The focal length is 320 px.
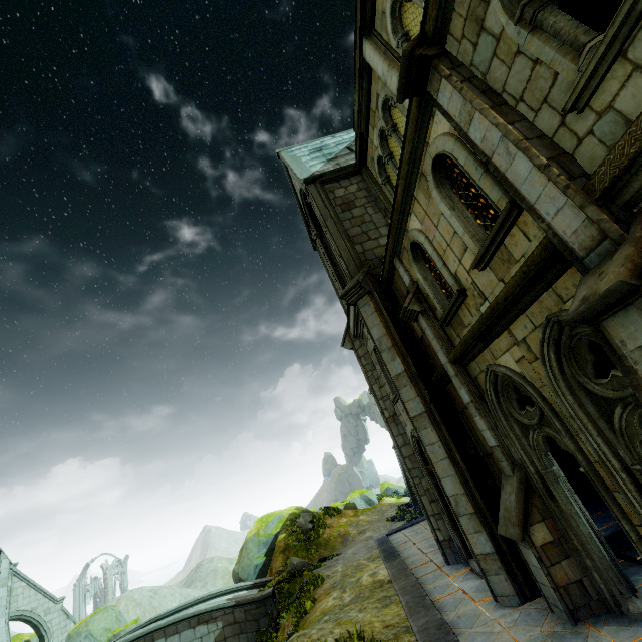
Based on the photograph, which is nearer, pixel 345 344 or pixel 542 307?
pixel 542 307

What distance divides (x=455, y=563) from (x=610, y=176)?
11.6 meters

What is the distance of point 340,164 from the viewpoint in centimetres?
1422

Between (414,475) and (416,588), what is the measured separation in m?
3.13

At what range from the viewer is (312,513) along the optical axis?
25.4 meters

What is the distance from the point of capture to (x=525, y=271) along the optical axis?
437 centimetres

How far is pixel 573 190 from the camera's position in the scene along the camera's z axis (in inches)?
129

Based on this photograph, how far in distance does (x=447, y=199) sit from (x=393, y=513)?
2496 cm

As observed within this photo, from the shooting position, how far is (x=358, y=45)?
9.41m

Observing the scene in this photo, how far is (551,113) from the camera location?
139 inches

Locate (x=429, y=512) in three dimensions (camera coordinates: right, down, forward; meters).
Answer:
(3.68, 6.46, 10.86)

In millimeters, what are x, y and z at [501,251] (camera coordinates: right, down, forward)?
(2846, -1102, 5074)

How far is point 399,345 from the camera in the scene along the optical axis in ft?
31.0

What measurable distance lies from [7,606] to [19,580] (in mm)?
1455

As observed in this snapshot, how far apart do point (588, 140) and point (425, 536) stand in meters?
16.6

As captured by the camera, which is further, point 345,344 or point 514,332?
point 345,344

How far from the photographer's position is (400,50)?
26.7 feet

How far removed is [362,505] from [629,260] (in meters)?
34.9

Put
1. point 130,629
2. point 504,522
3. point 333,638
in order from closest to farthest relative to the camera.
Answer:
point 504,522 < point 333,638 < point 130,629

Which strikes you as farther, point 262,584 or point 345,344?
point 262,584

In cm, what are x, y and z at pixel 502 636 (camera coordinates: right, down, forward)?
(330, 575, 585)

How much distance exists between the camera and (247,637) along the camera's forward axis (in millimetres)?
15773

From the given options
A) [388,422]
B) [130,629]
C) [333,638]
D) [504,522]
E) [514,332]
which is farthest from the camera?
[130,629]
